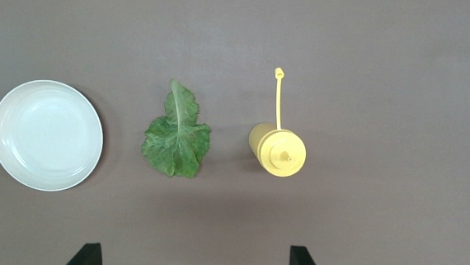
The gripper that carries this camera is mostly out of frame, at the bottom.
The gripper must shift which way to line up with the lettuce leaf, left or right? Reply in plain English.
Relative to my fingers, the lettuce leaf is on my left.
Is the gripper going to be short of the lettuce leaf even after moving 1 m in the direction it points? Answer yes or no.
no
